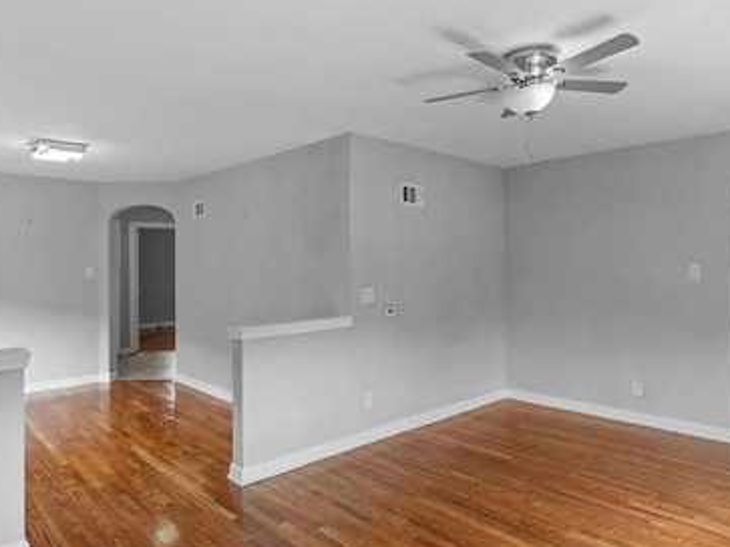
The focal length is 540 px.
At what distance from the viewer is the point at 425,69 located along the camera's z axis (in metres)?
2.80

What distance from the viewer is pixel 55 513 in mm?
3185

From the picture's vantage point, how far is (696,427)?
4450mm

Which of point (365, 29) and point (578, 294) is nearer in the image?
point (365, 29)

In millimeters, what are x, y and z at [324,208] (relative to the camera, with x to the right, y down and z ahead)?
(-320, -534, 4397)

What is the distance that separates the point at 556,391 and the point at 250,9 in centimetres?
455

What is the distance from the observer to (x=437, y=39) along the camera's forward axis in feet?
7.91

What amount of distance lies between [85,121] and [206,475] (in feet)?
8.48

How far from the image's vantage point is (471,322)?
5.30 m

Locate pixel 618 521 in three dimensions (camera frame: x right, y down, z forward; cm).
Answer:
(141, 138, 303)

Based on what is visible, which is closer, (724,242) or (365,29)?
(365,29)

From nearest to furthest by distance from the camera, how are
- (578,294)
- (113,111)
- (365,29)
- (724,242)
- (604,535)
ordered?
(365,29) < (604,535) < (113,111) < (724,242) < (578,294)

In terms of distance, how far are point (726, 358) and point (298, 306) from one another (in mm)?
3501

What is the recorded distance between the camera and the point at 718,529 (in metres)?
2.92

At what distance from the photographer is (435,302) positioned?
16.1 ft

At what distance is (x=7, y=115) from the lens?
3624 mm

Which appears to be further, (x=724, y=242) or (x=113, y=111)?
(x=724, y=242)

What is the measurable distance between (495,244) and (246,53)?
367 cm

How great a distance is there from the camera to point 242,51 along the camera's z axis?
2.56 m

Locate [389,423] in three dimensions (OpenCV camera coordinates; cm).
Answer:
(21, 124, 452)

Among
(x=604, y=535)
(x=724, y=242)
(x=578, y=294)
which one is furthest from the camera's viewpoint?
(x=578, y=294)

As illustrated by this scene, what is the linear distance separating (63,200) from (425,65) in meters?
5.26

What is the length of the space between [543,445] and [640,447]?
0.73 m
